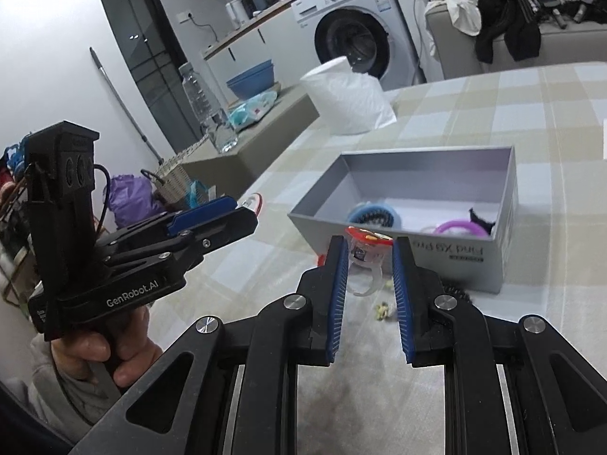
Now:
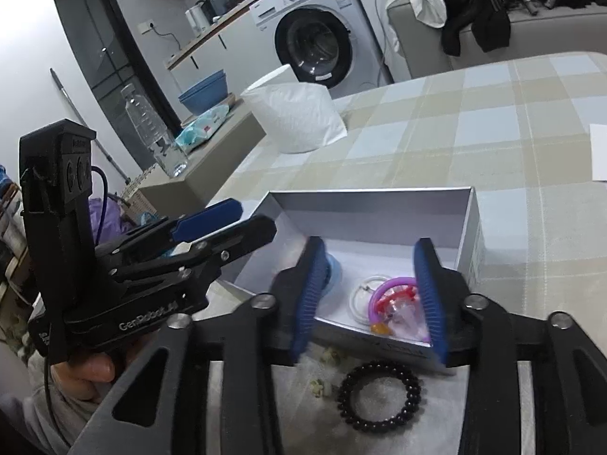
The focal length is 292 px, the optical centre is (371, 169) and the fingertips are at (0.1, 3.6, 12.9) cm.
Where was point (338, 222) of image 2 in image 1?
[398, 183]
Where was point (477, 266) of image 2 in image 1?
[514, 212]
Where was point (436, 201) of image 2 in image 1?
[483, 161]
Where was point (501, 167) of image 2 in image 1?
[530, 147]
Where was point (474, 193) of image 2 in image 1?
[513, 155]
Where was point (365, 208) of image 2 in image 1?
[426, 166]
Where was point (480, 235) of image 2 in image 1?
[516, 190]
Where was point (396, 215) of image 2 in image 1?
[450, 173]
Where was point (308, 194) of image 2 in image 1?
[376, 155]
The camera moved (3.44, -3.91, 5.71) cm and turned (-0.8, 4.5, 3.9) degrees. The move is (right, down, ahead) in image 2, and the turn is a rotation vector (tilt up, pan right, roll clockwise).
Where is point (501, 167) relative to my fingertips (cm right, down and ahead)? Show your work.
Same point in image 1: (530, 147)
Lens distortion: too large to triangulate
Depth ≈ 25.7 cm
Right of the camera ≈ 12.3 cm
Down from the camera ≈ -0.3 cm
From the fingertips = (right, down, depth) − fingertips = (12.3, -0.3, 25.7) − (0.1, 3.6, 12.9) = (12.2, -3.9, 12.8) cm
Between the fingers? no
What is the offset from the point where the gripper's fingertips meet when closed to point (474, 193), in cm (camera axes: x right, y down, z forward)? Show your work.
Same point in image 1: (513, 155)
Lens distortion: too large to triangulate
Depth ≈ 16.1 cm
Right of the camera ≈ 5.9 cm
Down from the camera ≈ 1.4 cm
From the fingertips = (right, down, depth) − fingertips = (5.9, 1.4, 16.1) − (0.1, 3.6, 12.9) = (5.8, -2.2, 3.2) cm
Between the fingers? no
